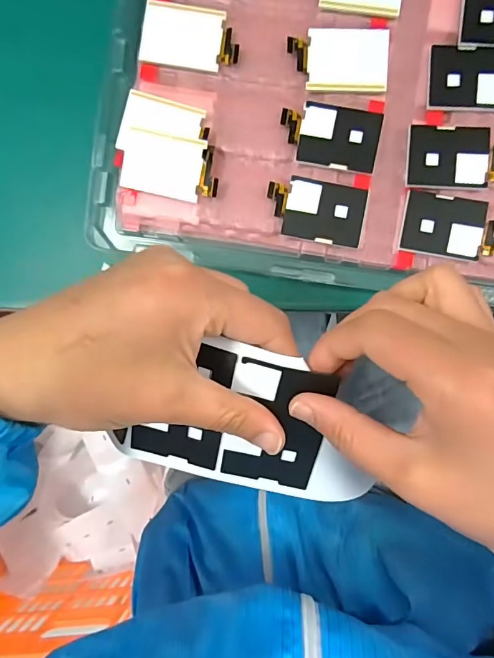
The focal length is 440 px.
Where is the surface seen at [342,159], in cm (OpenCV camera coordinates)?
(5.7, -9.9, 26.5)

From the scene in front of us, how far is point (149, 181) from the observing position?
0.278 m

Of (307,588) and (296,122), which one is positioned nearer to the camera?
(296,122)

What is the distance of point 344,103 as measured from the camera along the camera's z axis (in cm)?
27.3

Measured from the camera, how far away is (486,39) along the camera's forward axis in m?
0.259

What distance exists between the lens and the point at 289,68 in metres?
0.275

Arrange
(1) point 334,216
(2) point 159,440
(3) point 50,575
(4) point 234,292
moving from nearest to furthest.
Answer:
(4) point 234,292
(2) point 159,440
(1) point 334,216
(3) point 50,575

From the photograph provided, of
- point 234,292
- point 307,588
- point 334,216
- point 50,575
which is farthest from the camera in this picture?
point 50,575

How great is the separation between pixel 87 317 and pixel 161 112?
16.5 centimetres

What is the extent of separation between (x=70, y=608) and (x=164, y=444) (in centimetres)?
71.5

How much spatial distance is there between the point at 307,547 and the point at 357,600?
5.4 cm

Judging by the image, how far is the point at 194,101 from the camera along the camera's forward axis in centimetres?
28.2

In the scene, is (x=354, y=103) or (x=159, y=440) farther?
(x=354, y=103)

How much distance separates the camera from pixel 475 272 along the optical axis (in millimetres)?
257

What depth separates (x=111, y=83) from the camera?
297mm

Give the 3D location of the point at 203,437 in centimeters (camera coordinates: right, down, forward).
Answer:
(-2.1, 5.6, 22.3)

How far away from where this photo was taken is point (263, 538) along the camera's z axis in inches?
14.22

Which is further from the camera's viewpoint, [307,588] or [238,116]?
[307,588]

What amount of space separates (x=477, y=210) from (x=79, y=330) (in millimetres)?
223

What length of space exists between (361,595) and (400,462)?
8.38 inches

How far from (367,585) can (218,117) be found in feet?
1.126

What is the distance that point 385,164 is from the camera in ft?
0.879

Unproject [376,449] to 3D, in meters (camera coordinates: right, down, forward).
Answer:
(0.053, 0.049, 0.174)
